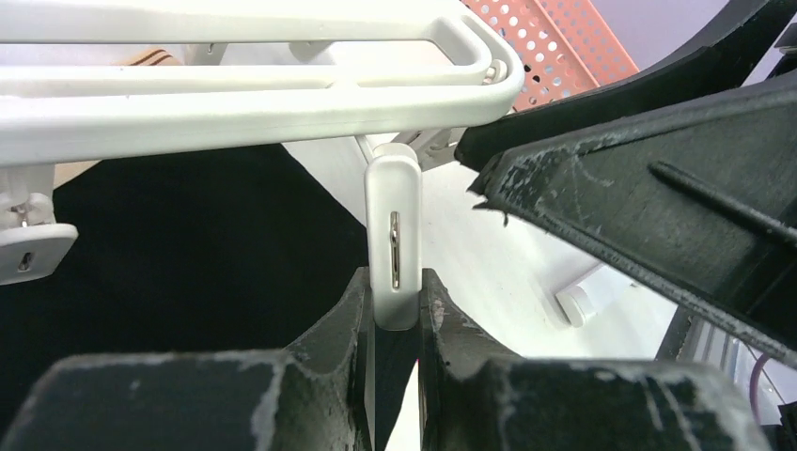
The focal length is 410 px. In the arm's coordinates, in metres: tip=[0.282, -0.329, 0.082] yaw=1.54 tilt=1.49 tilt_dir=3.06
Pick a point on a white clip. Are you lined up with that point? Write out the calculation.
White clip: at (394, 169)
Going straight down, the gripper lands at: (399, 277)
Offset right in the image ≈ -0.034 m
Offset up in the image ≈ 0.002 m
Image right, in the arm's axes = (cos(yaw), sin(yaw)) = (cos(1.54), sin(1.54)) = (0.031, 1.000)
Image up, in the arm's axes = (-sin(yaw), cos(yaw)) = (-1.000, 0.031)
Move = offset right × image right + offset up × image up = -0.034 × (0.031, 1.000) + 0.002 × (-1.000, 0.031) = (-0.003, -0.034) m
Target = tip + move = (0.282, -0.329) + (-0.003, -0.034) = (0.279, -0.363) m
Distance to move = √((-0.003)² + (-0.034)²) = 0.034 m
Lined up (within 0.02 m)? 0.034 ≥ 0.02, so no
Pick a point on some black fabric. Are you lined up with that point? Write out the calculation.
Black fabric: at (214, 258)
Going straight down, the gripper lands at: (399, 277)
Offset right in the image ≈ -0.054 m
Offset up in the image ≈ 0.022 m
Image right, in the arm's axes = (cos(yaw), sin(yaw)) = (cos(1.54), sin(1.54)) = (0.031, 1.000)
Image up, in the arm's axes = (-sin(yaw), cos(yaw)) = (-1.000, 0.031)
Move = offset right × image right + offset up × image up = -0.054 × (0.031, 1.000) + 0.022 × (-1.000, 0.031) = (-0.024, -0.053) m
Target = tip + move = (0.282, -0.329) + (-0.024, -0.053) = (0.258, -0.382) m
Distance to move = √((-0.024)² + (-0.053)²) = 0.058 m
Lined up (within 0.02 m)? 0.058 ≥ 0.02, so no
